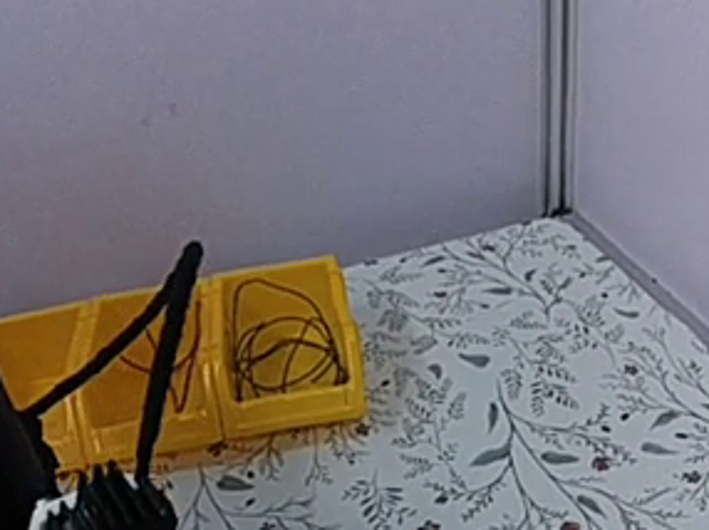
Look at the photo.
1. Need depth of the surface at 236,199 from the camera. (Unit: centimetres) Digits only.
93.9
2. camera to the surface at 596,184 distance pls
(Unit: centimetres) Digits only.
95.4
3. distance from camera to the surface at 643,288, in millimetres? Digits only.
845
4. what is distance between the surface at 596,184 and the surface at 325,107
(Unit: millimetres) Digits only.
321
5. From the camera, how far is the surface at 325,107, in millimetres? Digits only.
920
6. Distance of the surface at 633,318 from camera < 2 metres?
Yes
